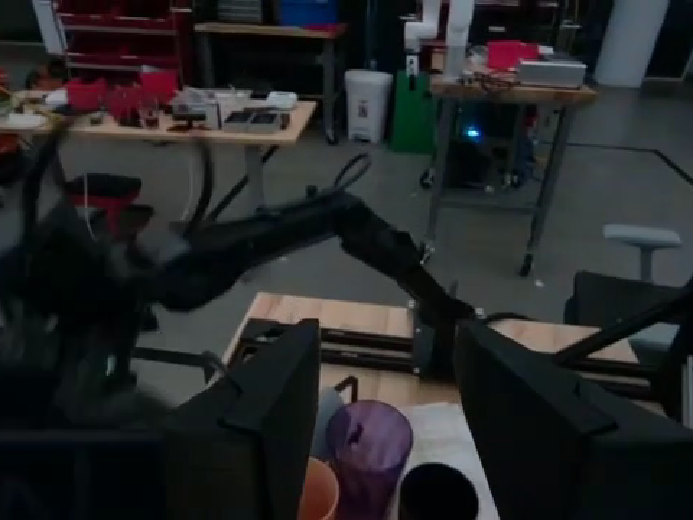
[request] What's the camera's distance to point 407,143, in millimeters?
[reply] Around 4535 mm
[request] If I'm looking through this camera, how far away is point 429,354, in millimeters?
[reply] Around 820 mm
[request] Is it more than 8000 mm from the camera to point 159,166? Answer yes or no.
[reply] No
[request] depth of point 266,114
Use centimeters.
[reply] Around 249.0 cm
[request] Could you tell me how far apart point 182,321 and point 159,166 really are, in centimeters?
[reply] Around 214.3 cm
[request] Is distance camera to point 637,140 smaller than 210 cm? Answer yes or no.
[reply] No
